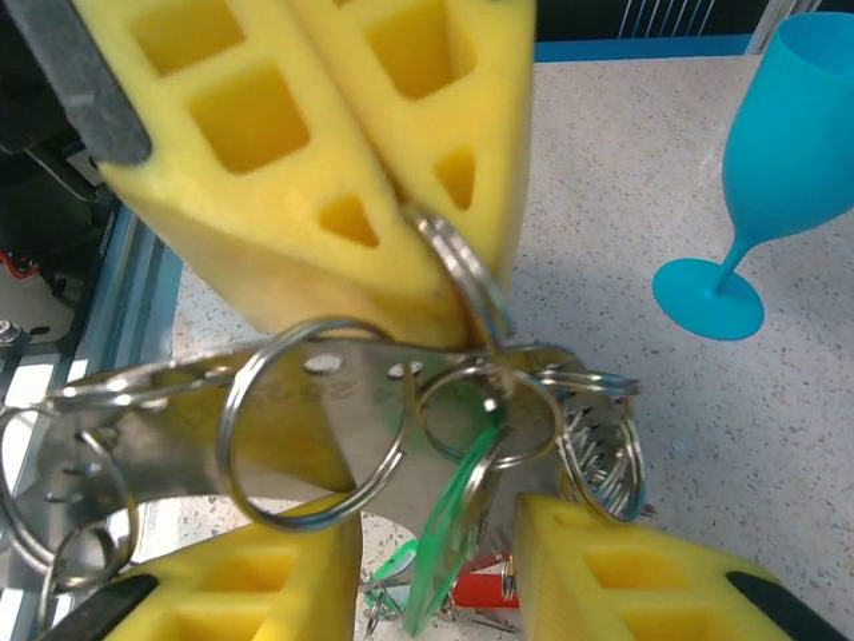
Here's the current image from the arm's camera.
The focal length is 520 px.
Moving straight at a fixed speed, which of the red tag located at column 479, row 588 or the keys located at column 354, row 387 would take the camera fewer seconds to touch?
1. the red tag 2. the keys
2
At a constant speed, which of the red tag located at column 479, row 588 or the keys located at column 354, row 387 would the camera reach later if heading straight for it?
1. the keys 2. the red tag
2
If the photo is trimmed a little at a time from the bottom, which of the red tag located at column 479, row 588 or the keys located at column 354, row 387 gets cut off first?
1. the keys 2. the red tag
2
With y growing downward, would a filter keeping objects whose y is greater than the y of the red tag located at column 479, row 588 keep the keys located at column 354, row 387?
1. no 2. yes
1
